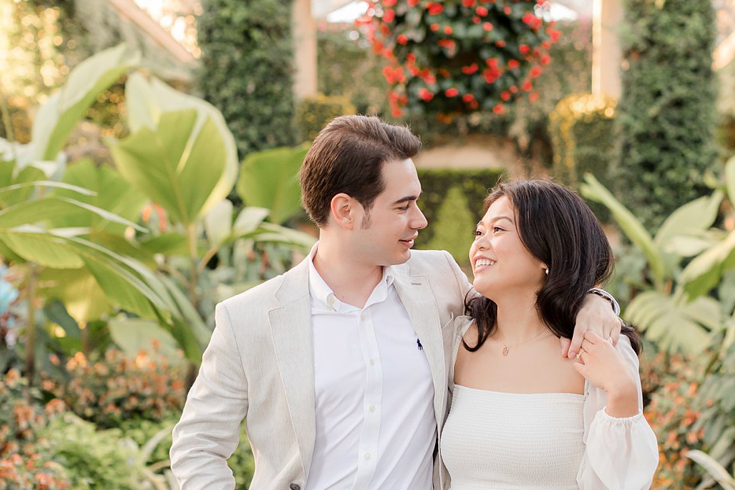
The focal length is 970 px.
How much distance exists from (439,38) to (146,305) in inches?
51.4

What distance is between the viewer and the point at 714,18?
23.5ft

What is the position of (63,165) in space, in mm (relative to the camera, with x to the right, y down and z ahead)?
(-1286, -340, 4242)

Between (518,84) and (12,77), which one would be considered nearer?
(518,84)

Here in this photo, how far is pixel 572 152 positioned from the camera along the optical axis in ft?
29.2

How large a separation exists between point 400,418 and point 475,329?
0.82 feet

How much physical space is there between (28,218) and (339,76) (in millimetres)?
10984

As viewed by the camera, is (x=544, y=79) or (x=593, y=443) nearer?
(x=593, y=443)

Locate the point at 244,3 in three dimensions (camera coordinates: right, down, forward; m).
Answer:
(-0.91, -1.80, 7.26)

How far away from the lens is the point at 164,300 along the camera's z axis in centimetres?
316

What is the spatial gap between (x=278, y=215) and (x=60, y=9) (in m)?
8.72

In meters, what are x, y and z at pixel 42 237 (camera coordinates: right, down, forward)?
(-0.99, -0.02, 3.06)

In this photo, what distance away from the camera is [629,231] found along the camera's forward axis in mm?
5567

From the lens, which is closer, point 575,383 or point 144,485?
point 575,383

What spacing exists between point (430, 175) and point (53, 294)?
5.14m

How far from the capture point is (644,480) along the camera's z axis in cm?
165

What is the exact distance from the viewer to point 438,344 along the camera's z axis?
1881 mm

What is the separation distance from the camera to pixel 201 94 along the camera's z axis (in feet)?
24.0

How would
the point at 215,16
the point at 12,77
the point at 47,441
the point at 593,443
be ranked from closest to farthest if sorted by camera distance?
1. the point at 593,443
2. the point at 47,441
3. the point at 215,16
4. the point at 12,77

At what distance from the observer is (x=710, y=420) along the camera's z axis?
4014mm

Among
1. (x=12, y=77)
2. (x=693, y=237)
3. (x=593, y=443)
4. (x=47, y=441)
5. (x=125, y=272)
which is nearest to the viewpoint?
(x=593, y=443)

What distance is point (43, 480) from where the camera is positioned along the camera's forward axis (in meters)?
3.28

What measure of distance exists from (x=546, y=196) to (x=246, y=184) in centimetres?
333
